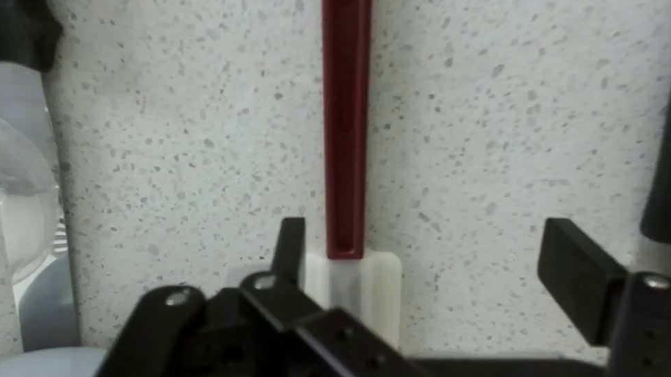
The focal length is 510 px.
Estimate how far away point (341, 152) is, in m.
0.196
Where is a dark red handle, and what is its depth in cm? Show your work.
Pixel: (346, 100)
Edges: (323, 100), (367, 100)
Size in pixels = 367 - 323 = 44 px
Actual size ≈ 1.6 cm
Depth = focal length × actual size / size in pixels = 510 × 1.6 / 44 = 18.5 cm
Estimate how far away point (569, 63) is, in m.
0.196
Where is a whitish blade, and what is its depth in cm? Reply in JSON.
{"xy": [387, 293], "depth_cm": 22.8}
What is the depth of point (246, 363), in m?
0.117
